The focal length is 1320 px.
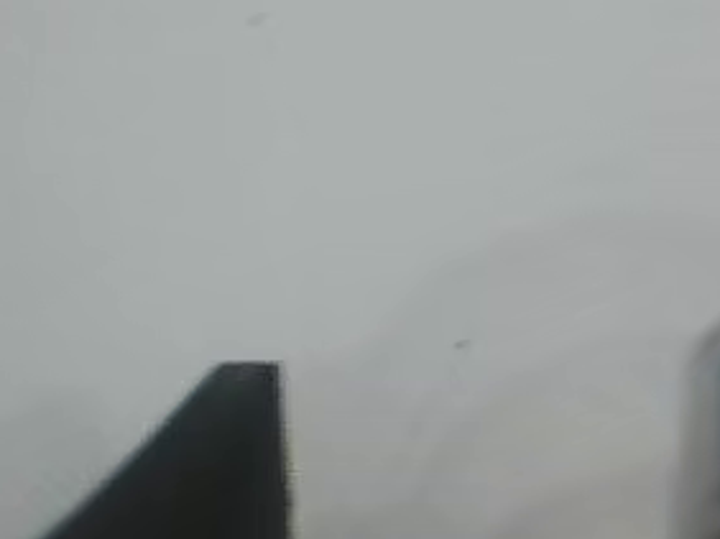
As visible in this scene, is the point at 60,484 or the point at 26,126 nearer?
the point at 60,484

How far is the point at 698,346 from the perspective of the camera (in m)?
0.208

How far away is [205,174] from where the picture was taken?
0.266m

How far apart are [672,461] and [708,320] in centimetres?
2.6

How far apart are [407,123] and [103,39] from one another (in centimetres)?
8.4

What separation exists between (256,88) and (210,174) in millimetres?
24

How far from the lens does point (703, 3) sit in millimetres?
255

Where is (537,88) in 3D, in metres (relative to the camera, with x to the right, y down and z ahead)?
(0.035, -0.035, 0.254)

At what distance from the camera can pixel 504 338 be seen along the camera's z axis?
22.0cm

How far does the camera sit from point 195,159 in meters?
0.270

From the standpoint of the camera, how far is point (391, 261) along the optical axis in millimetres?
238

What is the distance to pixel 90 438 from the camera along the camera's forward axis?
0.233 m

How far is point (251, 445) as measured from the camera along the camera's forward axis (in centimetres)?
10.6

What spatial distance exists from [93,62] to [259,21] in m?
0.038

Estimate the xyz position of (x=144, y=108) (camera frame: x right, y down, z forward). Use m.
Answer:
(-0.045, -0.034, 0.285)

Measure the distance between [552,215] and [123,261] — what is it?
0.271ft

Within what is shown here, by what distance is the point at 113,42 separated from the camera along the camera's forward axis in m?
0.302

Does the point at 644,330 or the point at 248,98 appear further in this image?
the point at 248,98

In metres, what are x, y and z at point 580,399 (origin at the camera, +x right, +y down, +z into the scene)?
(0.035, 0.021, 0.209)
